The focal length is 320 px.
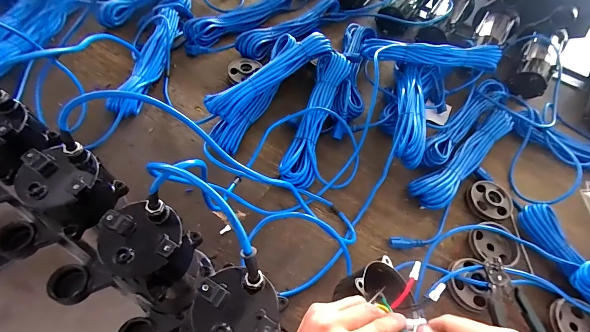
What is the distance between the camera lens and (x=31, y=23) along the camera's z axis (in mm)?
794

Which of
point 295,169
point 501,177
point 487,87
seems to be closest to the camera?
point 295,169

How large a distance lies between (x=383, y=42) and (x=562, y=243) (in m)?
0.57

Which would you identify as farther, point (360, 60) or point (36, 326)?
point (36, 326)

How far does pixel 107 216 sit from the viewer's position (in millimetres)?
339

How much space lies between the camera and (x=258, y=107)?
73.1cm

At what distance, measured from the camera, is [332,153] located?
72.9 centimetres

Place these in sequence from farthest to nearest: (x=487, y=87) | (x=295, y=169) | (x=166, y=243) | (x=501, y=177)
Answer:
(x=487, y=87) → (x=501, y=177) → (x=295, y=169) → (x=166, y=243)

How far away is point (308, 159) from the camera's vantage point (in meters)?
0.66

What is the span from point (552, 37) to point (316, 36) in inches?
27.83

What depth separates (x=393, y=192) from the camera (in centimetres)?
69.2

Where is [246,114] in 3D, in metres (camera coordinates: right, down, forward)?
(-0.105, -0.112, 0.699)

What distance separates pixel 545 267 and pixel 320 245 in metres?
0.46

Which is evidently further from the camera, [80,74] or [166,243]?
[80,74]

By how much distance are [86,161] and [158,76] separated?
0.44 m

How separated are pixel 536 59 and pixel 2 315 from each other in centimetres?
189.4

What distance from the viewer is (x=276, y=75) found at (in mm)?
726

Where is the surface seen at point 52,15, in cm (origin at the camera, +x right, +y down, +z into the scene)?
(-62.3, -38.5, 82.6)

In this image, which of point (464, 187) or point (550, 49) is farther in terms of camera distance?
point (550, 49)

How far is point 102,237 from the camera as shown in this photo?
339 mm

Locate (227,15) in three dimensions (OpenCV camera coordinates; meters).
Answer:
(-0.184, -0.411, 0.882)

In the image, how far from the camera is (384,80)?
2.934 feet

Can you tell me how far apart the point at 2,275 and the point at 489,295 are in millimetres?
1546
